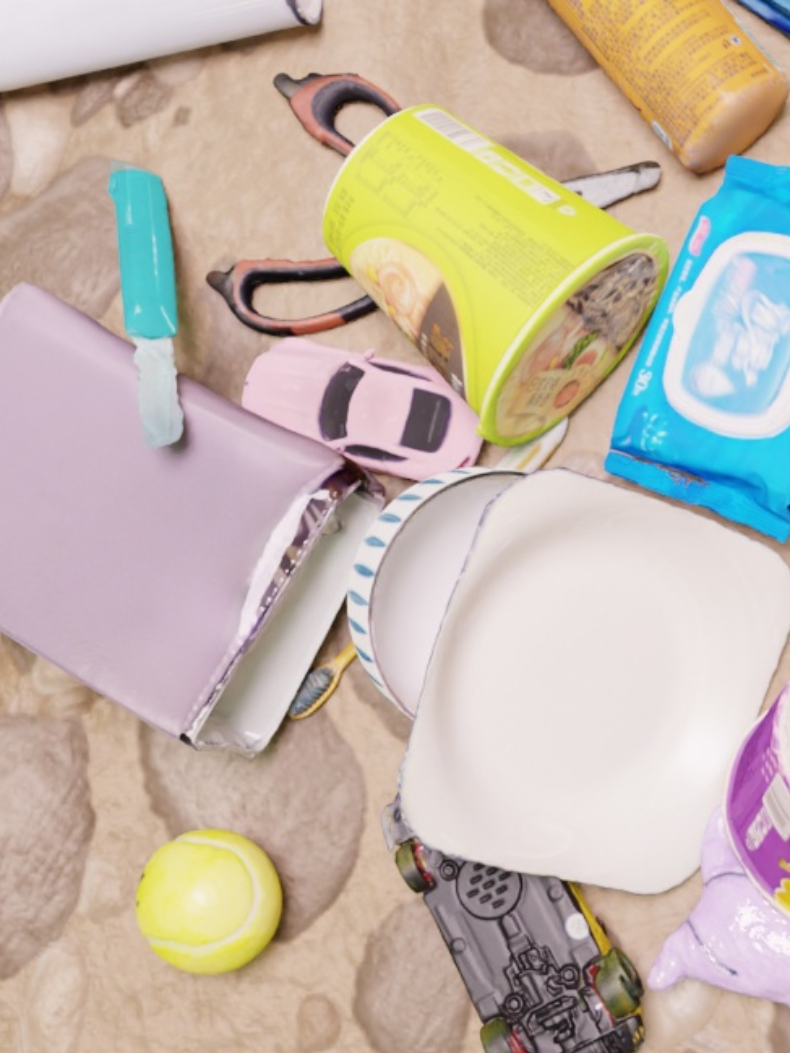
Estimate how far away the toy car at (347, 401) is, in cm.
69.5
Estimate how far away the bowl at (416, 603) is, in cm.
64.9
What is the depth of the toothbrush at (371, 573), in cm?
68.9
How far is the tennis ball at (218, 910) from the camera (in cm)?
67.3
